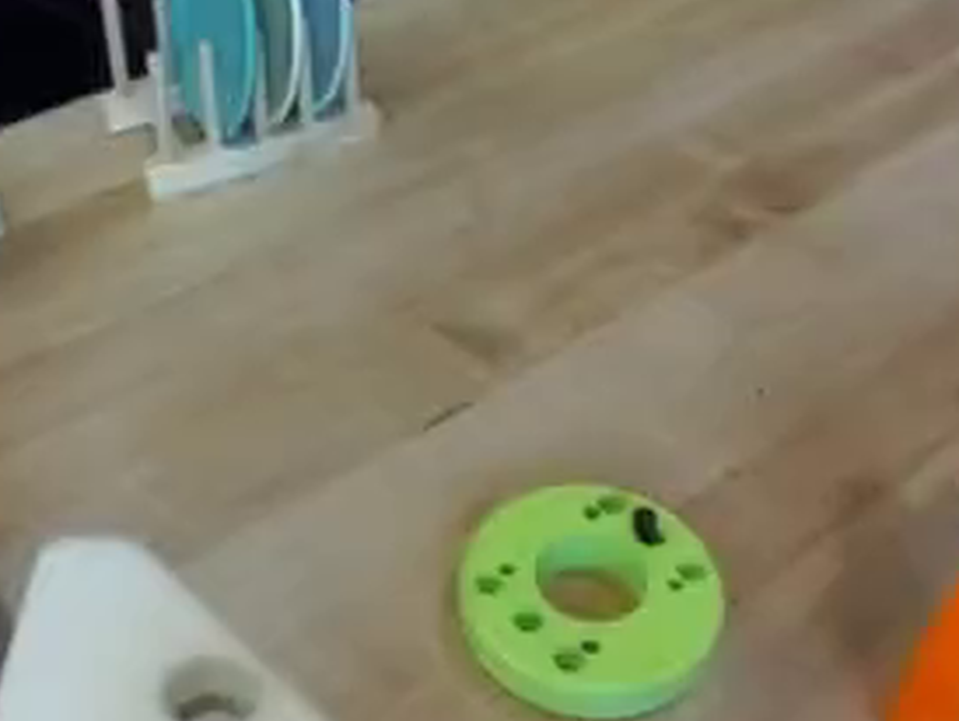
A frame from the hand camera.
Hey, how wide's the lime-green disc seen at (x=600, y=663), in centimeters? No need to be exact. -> Around 9 cm, I'd say.
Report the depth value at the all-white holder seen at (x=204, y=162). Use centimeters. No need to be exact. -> The depth is 64 cm.
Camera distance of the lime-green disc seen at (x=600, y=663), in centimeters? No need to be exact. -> Estimated at 41 cm.
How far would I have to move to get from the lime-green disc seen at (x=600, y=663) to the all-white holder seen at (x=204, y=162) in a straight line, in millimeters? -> Somewhere around 343 mm.
